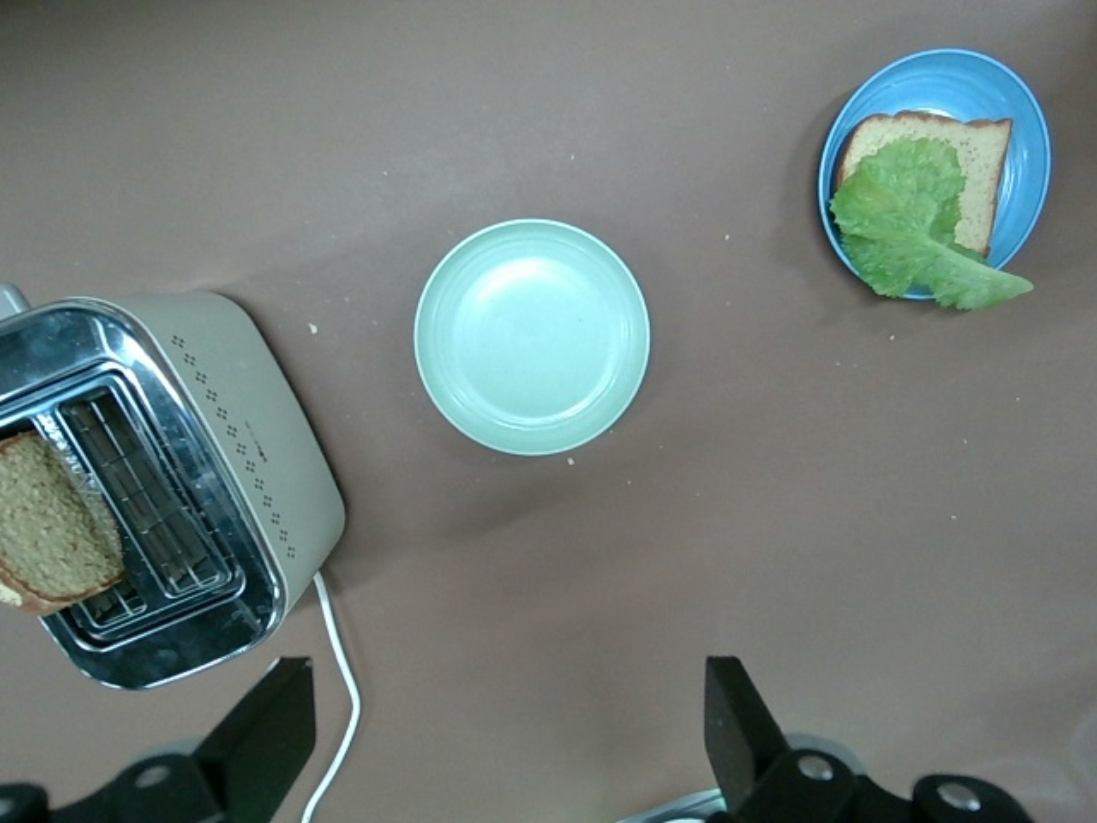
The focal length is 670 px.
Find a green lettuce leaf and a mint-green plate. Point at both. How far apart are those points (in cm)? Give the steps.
Green lettuce leaf: pixel (897, 206), depth ≈ 53.1 cm
Mint-green plate: pixel (532, 318), depth ≈ 57.4 cm
Gap in the image plane ≈ 30.7 cm
Depth gap = 57.4 − 53.1 = 4.3 cm
Distance = √(gap in the image plane² + depth gap²) = √(30.7² + 4.3²) = 31.0 cm
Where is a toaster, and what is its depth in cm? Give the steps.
Position in the image: (161, 398)
Edges: (133, 298), (215, 664)
Span in the image = √((215 − 133)² + (664 − 298)²) = 375 px
True span ≈ 24.3 cm
Distance = focal length × true span ÷ span in the image = 670 × 24.3 ÷ 375 = 43.4 cm
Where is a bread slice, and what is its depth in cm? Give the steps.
Position in the image: (59, 547)
Edges: (62, 462), (62, 607)
Span in the image = 607 − 462 = 145 px
True span ≈ 9.2 cm
Distance = focal length × true span ÷ span in the image = 670 × 9.2 ÷ 145 = 42.5 cm
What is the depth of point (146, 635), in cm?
42.9
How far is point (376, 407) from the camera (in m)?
0.589
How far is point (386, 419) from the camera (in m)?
0.592
